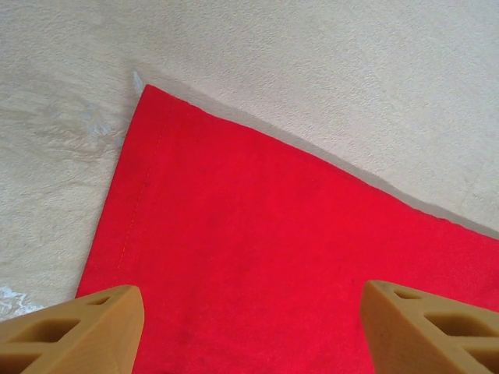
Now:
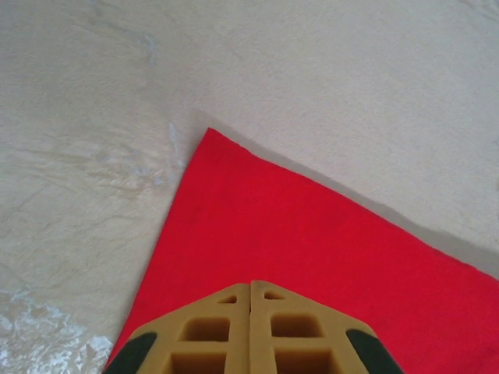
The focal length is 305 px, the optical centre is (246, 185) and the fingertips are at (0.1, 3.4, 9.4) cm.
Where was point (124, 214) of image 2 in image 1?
[83, 181]
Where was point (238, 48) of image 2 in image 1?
out of view
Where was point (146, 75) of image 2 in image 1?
[100, 9]
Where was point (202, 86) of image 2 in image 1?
[172, 26]
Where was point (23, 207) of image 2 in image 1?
out of view
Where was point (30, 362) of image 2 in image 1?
out of view
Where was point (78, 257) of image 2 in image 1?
[30, 230]
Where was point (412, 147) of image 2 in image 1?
[419, 105]
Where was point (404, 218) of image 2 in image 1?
[401, 186]
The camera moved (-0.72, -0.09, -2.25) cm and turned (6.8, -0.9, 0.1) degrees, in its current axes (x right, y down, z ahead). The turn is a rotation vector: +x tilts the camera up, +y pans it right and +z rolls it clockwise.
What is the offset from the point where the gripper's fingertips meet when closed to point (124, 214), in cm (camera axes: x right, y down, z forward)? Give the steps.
Same point in image 1: (83, 181)
Lens distortion: small
Without the rotation = (83, 181) rotated by (-6.8, 0.9, -0.1) degrees = (88, 217)
Disparity in x = 88 - 124 = -36 px
Pixels from centre = 88 - 246 = -158 px
Depth = (focal length × move right - pixels from centre × move ahead) / disparity = (305 × (-0.72) - (-158) × (-2.25)) / (-36) = (-219.6 - 355.5) / (-36) = -575.1 / (-36) = 16.0 cm
Right of the camera = (x - centre x) × depth / focal length = (124 - 246) × 16.0 / 305 = -6.4 cm
Down from the camera = (y - centre y) × depth / focal length = (214 - 185) × 16.0 / 305 = 1.5 cm
From the fingertips = (right, down, depth) - fingertips = (-6.4, 1.5, 16.0) - (0.1, 3.4, 9.4) = (-6.5, -1.9, 6.6) cm
Would closing now pinch that exact spot? no
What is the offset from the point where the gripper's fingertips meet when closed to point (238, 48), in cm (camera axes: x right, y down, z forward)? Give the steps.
Same point in image 1: out of view, so can't triangulate
Estimated depth ≈ 17.6 cm
Right of the camera = (x - centre x) × depth / focal length = (238 - 246) × 17.6 / 305 = -0.5 cm
Down from the camera = (y - centre y) × depth / focal length = (48 - 185) × 17.6 / 305 = -7.9 cm
From the fingertips = (right, down, depth) - fingertips = (-0.5, -7.9, 17.6) - (0.1, 3.4, 9.4) = (-0.6, -11.3, 8.2) cm
Would closing now pinch that exact spot? no
